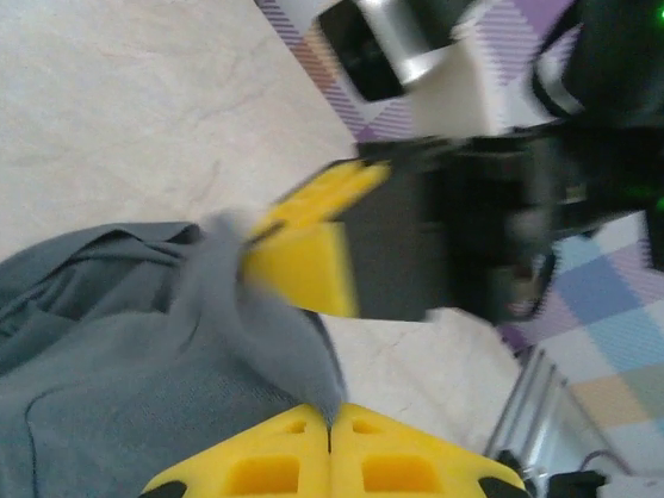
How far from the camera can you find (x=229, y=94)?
565 mm

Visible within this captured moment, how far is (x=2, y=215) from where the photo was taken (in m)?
0.355

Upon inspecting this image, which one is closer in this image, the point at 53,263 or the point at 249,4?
the point at 53,263

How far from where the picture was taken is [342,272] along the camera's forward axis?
15.3 cm

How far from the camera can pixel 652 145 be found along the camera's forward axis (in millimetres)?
205

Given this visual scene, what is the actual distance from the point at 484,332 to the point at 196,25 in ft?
1.844

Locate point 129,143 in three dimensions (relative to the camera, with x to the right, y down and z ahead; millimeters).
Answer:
(-197, -103, 451)

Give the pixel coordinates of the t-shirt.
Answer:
(131,359)

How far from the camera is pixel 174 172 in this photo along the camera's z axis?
0.468m

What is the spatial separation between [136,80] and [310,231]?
428 mm

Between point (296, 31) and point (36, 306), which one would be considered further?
point (296, 31)

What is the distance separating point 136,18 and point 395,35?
47.4cm

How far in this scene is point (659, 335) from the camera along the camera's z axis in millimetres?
633

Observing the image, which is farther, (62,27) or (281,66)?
(281,66)

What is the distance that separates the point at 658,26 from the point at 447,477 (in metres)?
0.183

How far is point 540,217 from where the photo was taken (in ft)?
0.511

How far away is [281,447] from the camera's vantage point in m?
0.072

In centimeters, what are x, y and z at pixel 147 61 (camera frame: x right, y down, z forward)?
(-20.3, -20.6, 50.9)
